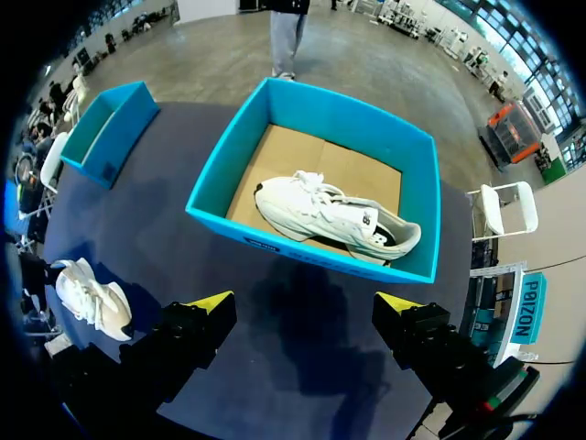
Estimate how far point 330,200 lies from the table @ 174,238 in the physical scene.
approx. 32.3 cm
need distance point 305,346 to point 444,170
approx. 199.3 cm
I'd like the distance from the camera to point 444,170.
approx. 150.7 cm
